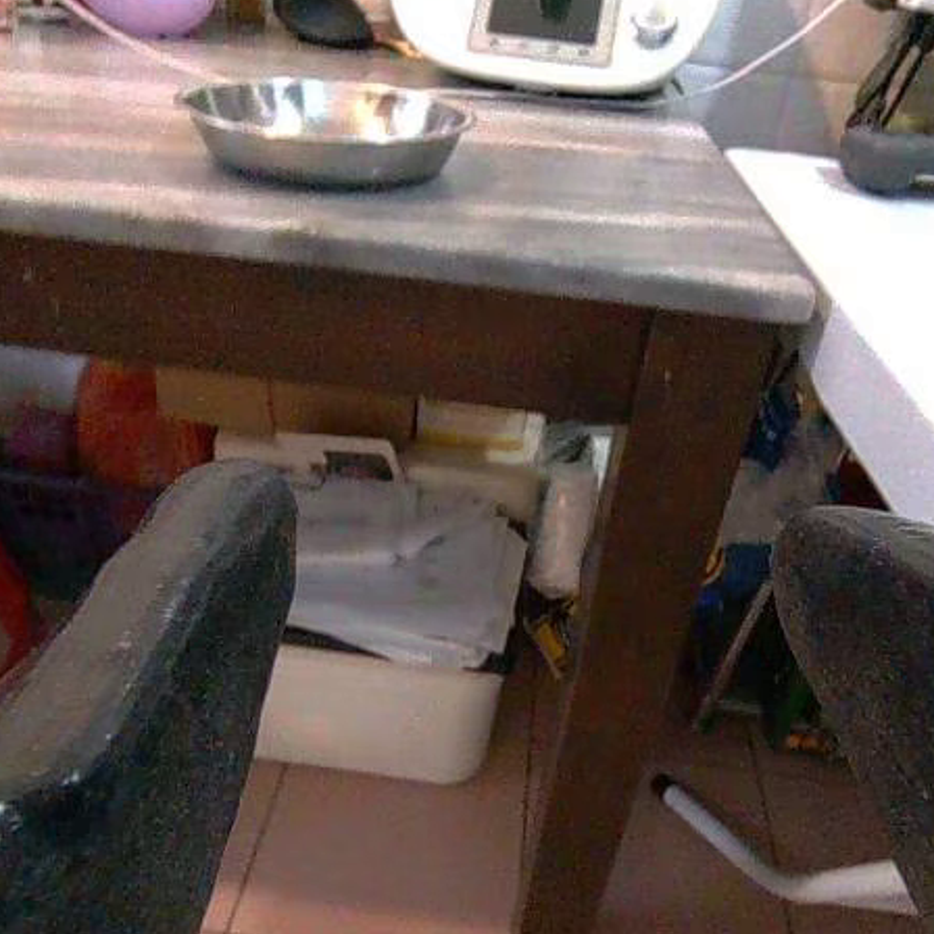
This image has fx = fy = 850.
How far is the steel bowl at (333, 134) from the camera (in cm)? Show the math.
Physical size ≈ 13.3 cm
Edge pixels: (195, 124), (457, 143)
Size in the image = √((457 - 195)² + (143 - 124)²) = 263 px
Distance = focal length × physical size / size in the image = 850 × 13.3 / 263 = 43.0 cm
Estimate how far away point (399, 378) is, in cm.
45.3
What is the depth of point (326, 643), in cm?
86.6
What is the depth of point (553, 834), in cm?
65.6
